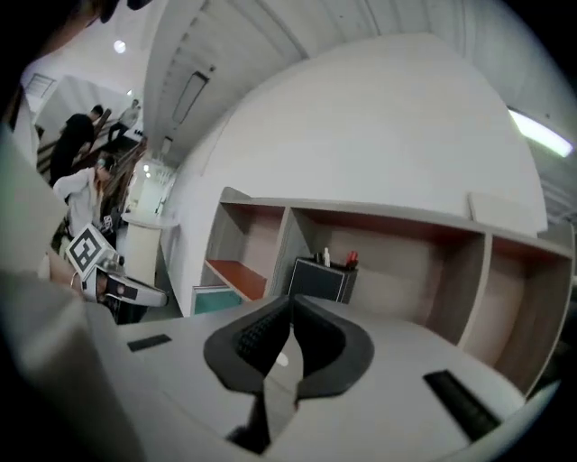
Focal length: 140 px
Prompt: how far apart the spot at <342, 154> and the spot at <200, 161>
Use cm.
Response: 178.0 cm

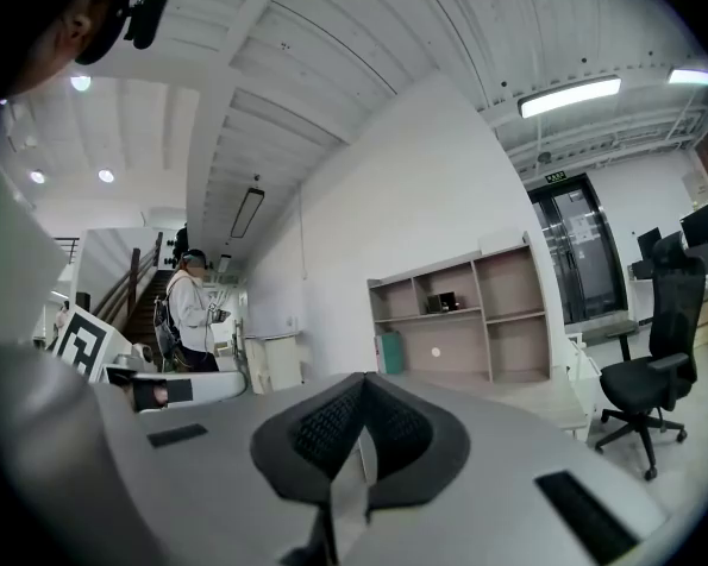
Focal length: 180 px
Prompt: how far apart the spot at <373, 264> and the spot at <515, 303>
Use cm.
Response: 90.2 cm

